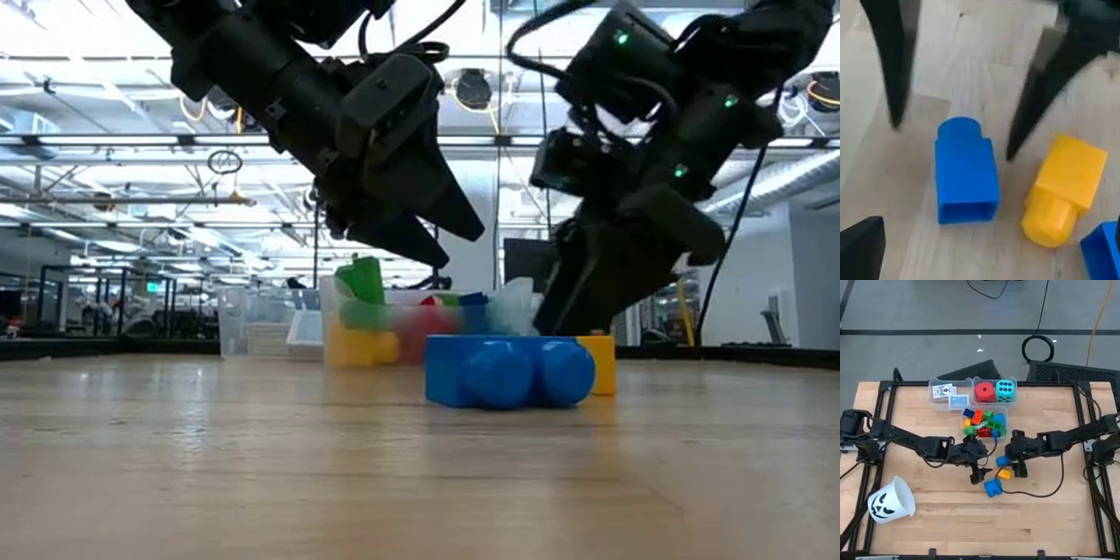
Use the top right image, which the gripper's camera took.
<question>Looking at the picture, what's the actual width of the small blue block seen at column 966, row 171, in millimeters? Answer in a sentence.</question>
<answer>The width of the small blue block seen at column 966, row 171 is 33 millimeters.</answer>
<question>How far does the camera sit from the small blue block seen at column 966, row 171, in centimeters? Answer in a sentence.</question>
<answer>The small blue block seen at column 966, row 171 appears at a camera distance of 18.9 centimeters.</answer>
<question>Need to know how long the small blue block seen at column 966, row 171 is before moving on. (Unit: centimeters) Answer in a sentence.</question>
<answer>The estimated length of the small blue block seen at column 966, row 171 is 6.2 centimeters.</answer>
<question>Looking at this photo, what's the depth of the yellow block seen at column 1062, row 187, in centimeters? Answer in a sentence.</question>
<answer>The range from the camera to the yellow block seen at column 1062, row 187 is 18.8 centimeters.</answer>
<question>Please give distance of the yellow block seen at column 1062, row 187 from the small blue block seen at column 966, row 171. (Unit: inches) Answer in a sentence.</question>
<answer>A string stretched from the yellow block seen at column 1062, row 187 to the small blue block seen at column 966, row 171 would measure 2.1 inches.</answer>
